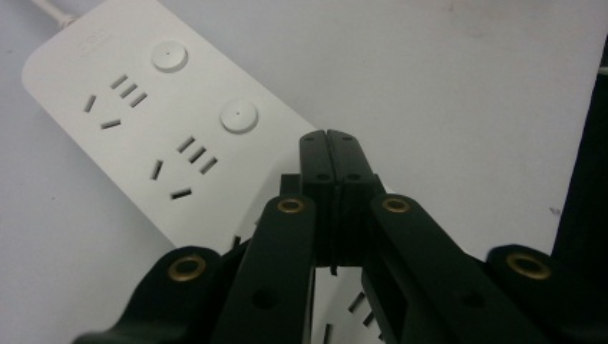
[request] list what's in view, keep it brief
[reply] power strip, black gripper, pale tabletop
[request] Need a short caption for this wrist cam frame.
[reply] Gripper over a white power strip
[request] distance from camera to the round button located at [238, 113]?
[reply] 12.4 centimeters
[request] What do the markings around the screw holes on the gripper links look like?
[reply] The larger holes are ringed with brass-coloured circles.
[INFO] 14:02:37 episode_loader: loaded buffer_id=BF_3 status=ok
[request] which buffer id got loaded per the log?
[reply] The log shows buffer id BF_3 was loaded.
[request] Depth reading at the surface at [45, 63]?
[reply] 13.1 centimeters
